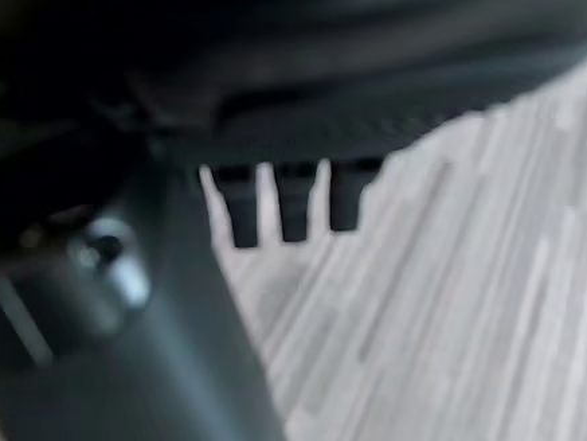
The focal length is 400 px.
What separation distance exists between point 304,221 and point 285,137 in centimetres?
6.5

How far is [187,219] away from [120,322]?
0.021 m

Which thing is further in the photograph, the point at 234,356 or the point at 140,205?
the point at 234,356

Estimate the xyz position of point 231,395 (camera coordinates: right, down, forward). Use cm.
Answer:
(-1.2, 3.5, 8.3)

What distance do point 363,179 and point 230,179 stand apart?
0.127ft

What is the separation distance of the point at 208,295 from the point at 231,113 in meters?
0.036

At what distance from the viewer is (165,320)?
68 mm

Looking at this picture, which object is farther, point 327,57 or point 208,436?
point 208,436

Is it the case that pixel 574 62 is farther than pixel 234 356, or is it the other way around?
pixel 234 356

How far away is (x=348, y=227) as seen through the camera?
0.449ft

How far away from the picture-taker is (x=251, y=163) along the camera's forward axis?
0.079 m

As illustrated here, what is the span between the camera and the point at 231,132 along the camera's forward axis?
0.067 m

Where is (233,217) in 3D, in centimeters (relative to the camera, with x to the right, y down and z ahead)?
(-1.8, -0.1, 12.2)

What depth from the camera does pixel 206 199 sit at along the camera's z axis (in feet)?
0.287

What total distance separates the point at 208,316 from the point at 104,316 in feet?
0.070

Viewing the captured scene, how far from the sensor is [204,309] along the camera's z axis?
3.04 inches

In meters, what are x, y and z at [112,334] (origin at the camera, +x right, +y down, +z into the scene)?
(-0.027, 0.017, 0.062)

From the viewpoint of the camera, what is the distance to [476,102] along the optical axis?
6.3 cm

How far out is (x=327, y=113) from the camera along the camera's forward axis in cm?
6.2

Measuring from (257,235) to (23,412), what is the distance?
79mm

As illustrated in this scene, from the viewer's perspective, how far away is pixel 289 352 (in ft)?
1.863
